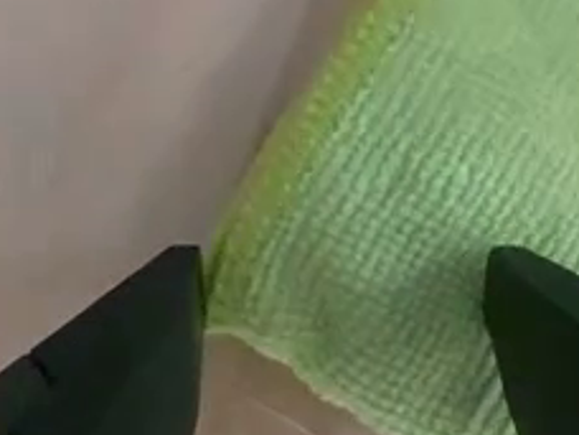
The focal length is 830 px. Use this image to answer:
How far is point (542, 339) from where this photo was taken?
92mm

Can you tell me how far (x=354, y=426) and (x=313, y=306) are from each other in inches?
0.77

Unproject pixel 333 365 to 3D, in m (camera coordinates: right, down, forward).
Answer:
(0.006, 0.019, 0.111)

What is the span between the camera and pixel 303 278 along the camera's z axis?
111 millimetres

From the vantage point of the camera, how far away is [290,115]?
0.115 metres

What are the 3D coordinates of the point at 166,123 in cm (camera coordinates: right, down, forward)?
(-1.7, -1.3, 11.6)

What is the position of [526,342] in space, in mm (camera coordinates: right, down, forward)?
(27, 14, 96)

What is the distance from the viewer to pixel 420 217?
0.366 ft

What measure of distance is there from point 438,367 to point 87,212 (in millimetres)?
52

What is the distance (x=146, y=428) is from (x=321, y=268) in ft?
0.126

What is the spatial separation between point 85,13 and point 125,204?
0.090ft

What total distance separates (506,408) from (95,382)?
0.205 feet

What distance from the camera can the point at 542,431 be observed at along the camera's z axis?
0.094 metres

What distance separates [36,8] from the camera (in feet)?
0.376

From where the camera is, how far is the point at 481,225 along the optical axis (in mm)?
112

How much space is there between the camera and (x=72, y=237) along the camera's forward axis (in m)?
0.115

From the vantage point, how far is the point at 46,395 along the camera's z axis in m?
0.069
